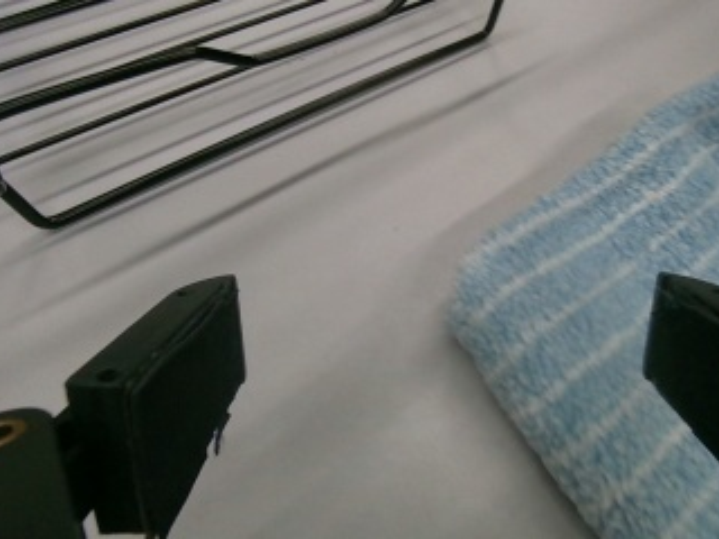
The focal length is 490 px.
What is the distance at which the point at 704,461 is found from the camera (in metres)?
0.115

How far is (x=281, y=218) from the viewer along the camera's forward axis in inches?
6.84

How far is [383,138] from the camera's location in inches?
7.60

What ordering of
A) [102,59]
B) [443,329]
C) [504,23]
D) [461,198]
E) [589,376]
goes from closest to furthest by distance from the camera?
[589,376] → [443,329] → [461,198] → [102,59] → [504,23]

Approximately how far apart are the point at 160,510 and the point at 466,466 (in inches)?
3.61

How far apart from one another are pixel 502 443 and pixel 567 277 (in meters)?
0.053

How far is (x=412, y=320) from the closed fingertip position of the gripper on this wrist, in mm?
45

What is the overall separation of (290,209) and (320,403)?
0.228 feet

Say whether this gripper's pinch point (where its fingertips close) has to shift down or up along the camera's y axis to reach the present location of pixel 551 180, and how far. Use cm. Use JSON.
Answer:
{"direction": "up", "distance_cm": 4.2}

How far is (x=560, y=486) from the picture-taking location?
133mm

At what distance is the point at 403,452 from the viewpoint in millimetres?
138

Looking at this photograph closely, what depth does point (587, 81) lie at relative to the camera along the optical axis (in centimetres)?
21.3

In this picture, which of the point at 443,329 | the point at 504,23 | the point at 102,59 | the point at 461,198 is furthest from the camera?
the point at 504,23

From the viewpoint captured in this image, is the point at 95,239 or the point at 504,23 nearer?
the point at 95,239

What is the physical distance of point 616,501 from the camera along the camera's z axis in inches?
4.68

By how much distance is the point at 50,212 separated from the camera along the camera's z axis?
173 millimetres

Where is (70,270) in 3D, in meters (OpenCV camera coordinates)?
(-0.092, 0.000, 0.162)

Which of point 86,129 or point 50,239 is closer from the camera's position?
point 50,239

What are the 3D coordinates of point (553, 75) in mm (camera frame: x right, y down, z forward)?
(88, -88, 214)

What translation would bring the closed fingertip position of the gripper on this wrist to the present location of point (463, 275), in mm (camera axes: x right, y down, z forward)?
(14, -6, 34)

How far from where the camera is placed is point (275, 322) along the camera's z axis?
15.6 centimetres

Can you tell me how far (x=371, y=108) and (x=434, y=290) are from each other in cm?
8.5

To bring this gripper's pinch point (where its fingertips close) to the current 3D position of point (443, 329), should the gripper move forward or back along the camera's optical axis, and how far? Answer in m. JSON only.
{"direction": "forward", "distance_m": 0.043}

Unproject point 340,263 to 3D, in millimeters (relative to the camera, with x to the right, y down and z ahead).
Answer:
(-6, -2, 166)

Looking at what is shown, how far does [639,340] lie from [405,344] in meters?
0.069

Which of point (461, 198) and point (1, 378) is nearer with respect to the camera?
point (1, 378)
